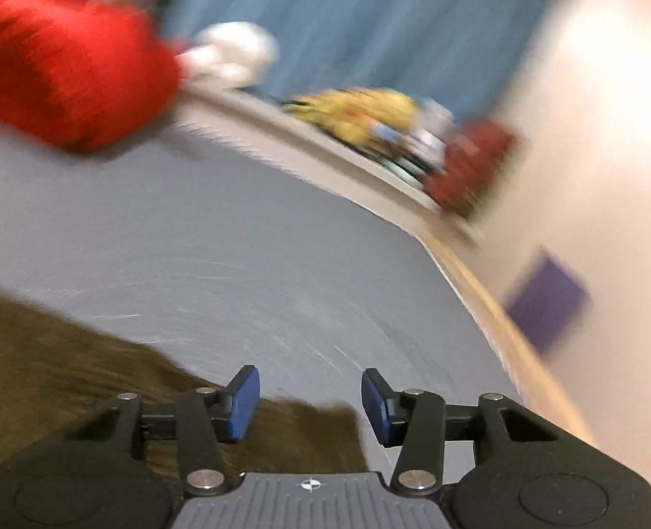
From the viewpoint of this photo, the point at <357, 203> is 1092 mm away.
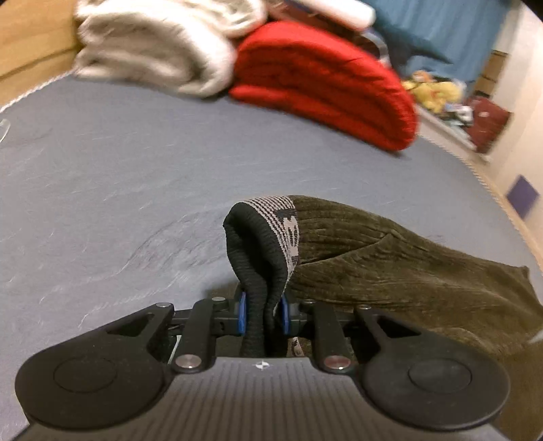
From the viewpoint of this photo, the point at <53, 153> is 312 mm away.
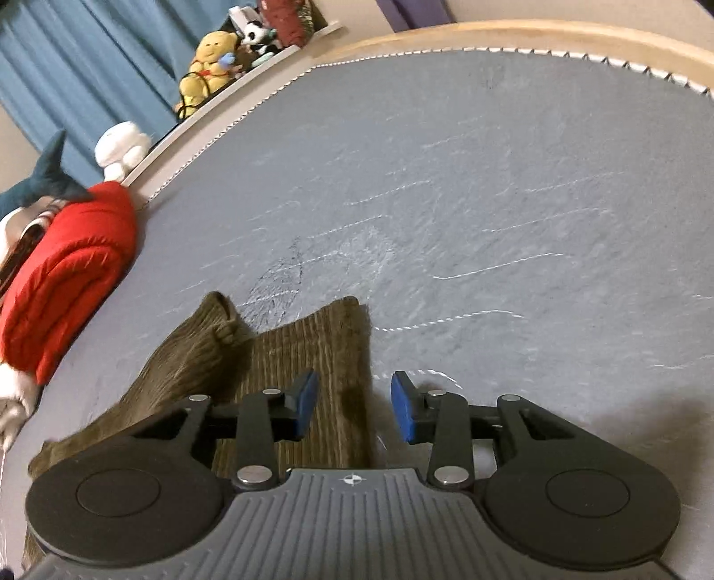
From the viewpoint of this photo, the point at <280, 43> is 1028 mm away.
